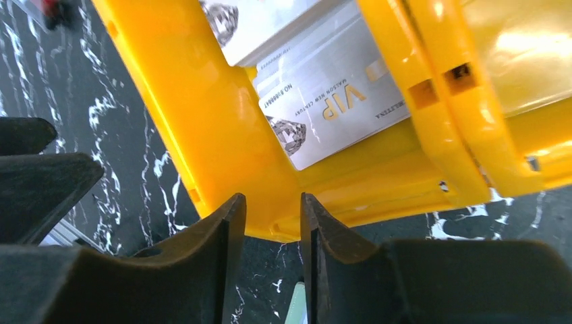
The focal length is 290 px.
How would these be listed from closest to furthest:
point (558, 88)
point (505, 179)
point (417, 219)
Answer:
point (505, 179) < point (558, 88) < point (417, 219)

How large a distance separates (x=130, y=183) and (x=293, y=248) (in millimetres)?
206

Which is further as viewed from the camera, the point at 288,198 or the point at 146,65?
the point at 288,198

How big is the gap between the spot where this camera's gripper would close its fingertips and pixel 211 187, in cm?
3.2

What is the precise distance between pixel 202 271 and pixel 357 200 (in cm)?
8.2

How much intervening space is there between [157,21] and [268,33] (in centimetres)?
5.8

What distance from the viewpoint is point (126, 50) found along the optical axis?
138 mm

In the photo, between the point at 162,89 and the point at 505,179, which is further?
the point at 162,89

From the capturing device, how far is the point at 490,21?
0.411 ft

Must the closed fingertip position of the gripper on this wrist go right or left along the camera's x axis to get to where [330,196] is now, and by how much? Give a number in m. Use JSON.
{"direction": "right", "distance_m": 0.031}

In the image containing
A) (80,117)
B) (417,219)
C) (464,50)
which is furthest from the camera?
(80,117)

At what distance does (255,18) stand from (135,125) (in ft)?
0.610

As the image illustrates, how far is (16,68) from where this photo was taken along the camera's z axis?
37.4 centimetres

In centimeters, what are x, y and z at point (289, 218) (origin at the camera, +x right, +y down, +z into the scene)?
(0.1, 3.1, 16.9)

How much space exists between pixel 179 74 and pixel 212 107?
0.080ft

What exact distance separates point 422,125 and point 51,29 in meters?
0.361

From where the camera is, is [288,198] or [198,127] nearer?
[198,127]

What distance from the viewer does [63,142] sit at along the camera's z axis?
0.375 m

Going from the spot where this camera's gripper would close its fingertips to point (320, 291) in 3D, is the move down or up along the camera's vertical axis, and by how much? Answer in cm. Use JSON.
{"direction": "down", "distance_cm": 1.9}

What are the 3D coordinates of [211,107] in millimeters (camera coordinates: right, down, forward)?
(-42, -32, 164)

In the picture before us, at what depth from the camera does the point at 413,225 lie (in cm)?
17.7

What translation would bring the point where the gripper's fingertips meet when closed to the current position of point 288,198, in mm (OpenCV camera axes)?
(9, 4, 42)

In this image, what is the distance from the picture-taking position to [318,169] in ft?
0.637

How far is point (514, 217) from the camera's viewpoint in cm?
14.9

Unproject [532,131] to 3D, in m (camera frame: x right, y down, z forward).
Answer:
(0.096, -0.013, 0.113)

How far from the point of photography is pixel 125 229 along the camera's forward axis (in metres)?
0.365

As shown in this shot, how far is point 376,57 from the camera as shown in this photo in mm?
150
